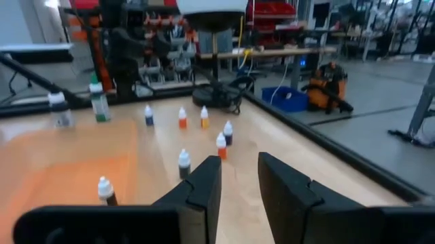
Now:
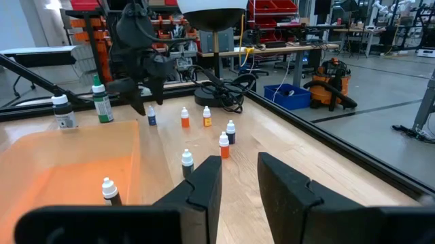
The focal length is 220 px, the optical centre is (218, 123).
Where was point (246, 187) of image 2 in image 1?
[242, 188]
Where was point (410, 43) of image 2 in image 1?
[406, 49]
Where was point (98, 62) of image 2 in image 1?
[96, 61]
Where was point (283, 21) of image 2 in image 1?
[282, 23]
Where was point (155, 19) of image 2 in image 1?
[155, 18]
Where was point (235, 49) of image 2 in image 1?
[234, 51]
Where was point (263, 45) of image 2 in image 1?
[261, 47]
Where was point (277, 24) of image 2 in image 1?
[276, 27]
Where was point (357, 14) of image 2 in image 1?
[355, 19]
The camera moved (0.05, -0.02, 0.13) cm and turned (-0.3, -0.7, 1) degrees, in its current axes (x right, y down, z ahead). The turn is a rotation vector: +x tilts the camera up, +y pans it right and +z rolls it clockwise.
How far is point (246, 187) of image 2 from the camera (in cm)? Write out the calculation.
Same point in image 1: (242, 188)
Lens distortion: small
With the camera's turn undone = (242, 188) rotated by (0.3, 0.7, -1) degrees = (246, 186)
Shift in y = 186 − 187 = -1 px, too small to triangulate
Estimated depth ≈ 32.3 cm
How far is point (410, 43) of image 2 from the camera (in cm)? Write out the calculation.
Same point in image 1: (406, 49)
Lens distortion: small
With the camera's turn undone = (406, 49) rotated by (0.3, 0.7, -1) degrees = (410, 44)
Shift in y = 44 − 43 = 1 px, too small to triangulate
Estimated depth ≈ 478.3 cm
